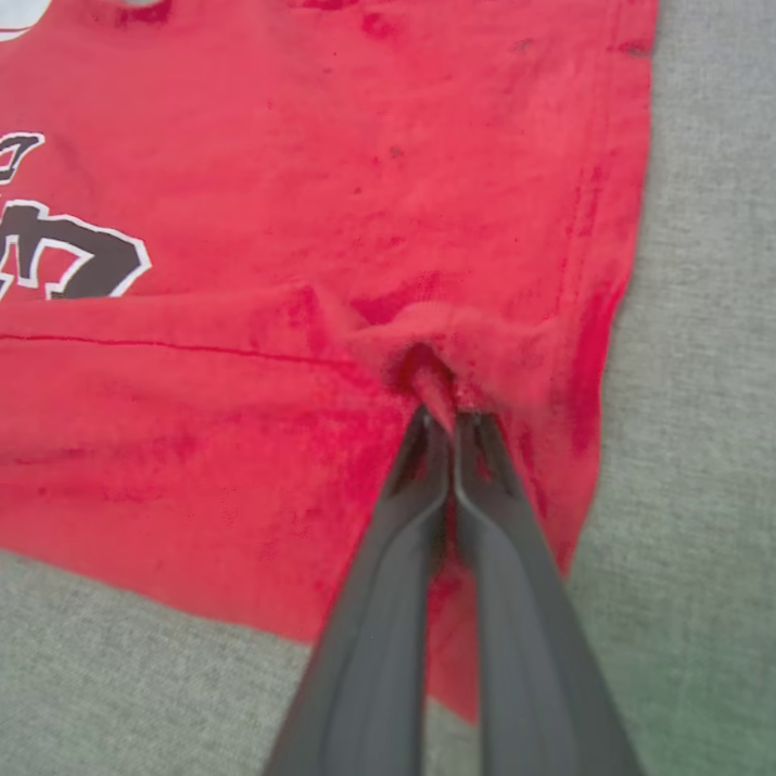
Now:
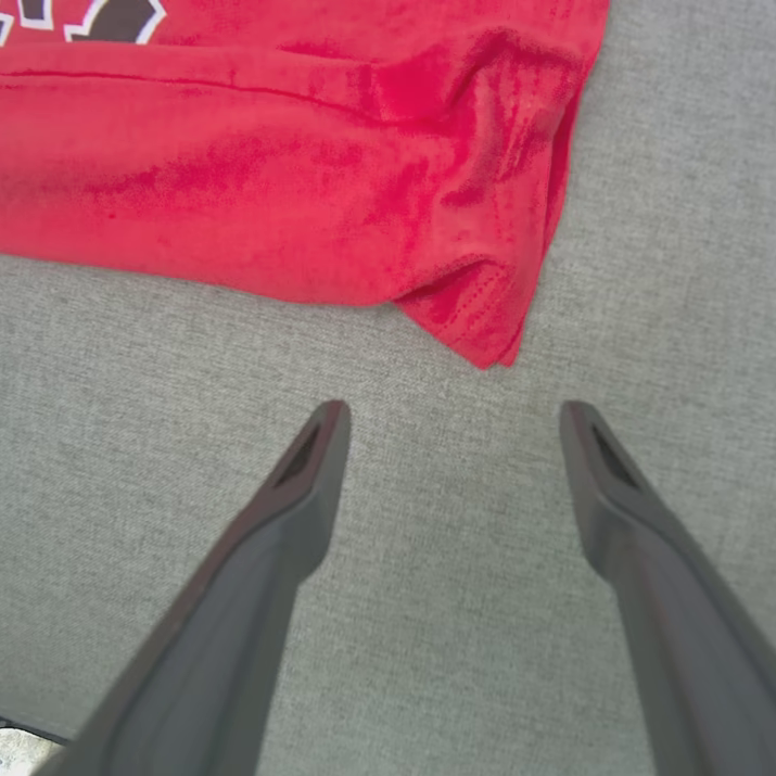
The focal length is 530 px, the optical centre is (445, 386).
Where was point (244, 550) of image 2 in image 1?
on the gripper
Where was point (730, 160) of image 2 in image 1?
out of view
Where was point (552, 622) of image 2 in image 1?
out of view
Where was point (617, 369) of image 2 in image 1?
[716, 739]
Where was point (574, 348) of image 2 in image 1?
[641, 700]
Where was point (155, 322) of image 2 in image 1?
[68, 629]
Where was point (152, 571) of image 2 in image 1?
out of view
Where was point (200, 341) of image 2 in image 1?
[113, 659]
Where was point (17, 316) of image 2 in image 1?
out of view
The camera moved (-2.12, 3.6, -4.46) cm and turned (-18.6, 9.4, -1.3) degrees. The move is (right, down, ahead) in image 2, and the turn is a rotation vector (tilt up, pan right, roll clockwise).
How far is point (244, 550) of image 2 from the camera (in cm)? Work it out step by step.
In image 1: it moves with the camera, so can't triangulate
Depth by eye ≈ 7.0 cm
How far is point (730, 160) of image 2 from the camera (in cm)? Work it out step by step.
In image 1: out of view, so can't triangulate
Depth by eye ≈ 16.6 cm
